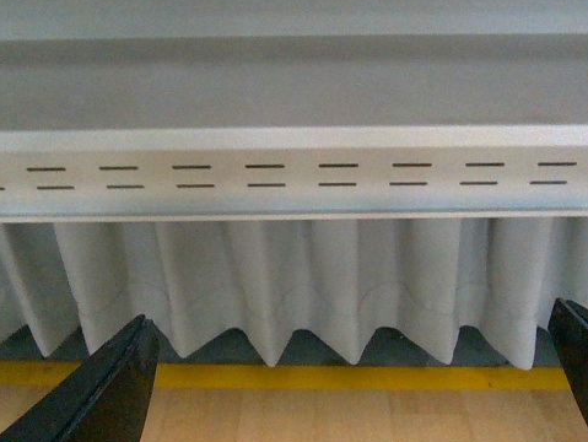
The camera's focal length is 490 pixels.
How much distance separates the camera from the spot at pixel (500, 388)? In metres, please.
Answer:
About 0.775 m
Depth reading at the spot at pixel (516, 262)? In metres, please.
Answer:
About 0.713 m
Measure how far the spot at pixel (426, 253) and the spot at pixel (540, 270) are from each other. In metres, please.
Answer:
About 0.167 m
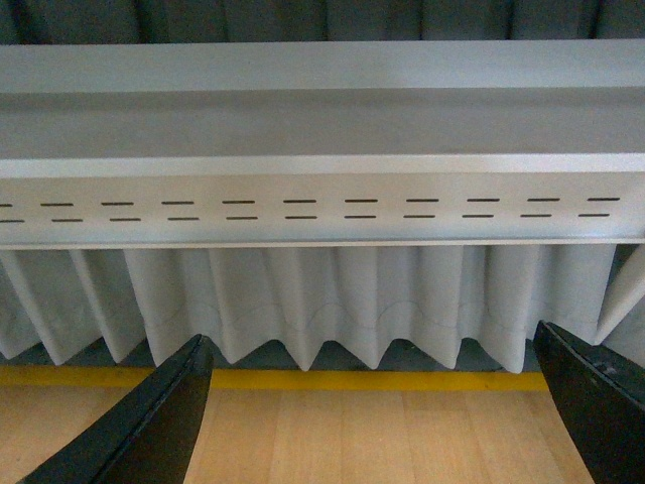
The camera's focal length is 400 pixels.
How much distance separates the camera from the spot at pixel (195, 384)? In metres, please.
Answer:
About 0.088 m
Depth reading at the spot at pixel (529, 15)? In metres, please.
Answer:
About 0.514 m
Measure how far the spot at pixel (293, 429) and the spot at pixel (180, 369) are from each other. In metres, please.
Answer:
About 0.706 m
